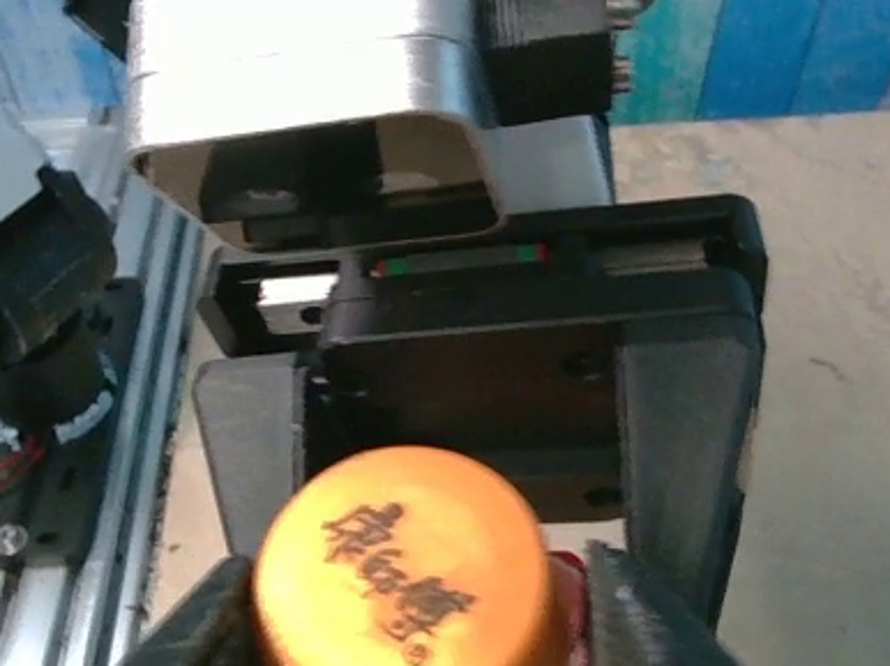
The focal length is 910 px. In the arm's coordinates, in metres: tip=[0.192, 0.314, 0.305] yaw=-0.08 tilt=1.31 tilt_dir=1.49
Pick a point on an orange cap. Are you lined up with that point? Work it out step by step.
Orange cap: pixel (416, 630)
Where the gripper would land if it went straight down: (427, 599)
Gap right in the image ≈ -0.001 m
Gap up in the image ≈ -0.008 m
Image right, in the arm's axes = (cos(yaw), sin(yaw)) = (cos(-0.08), sin(-0.08)) = (0.997, -0.080)
Image up, in the arm's axes = (-sin(yaw), cos(yaw)) = (0.080, 0.997)
Move = gap right · image right + gap up · image up = -0.001 · (0.997, -0.080) + (-0.008) · (0.080, 0.997) = (-0.002, -0.008) m
New position = tip + move = (0.192, 0.314) + (-0.002, -0.008) = (0.190, 0.306) m
Distance to move = √((-0.002)² + (-0.008)²) = 0.008 m
Lined up (within 0.02 m)? 0.008 < 0.02, so yes
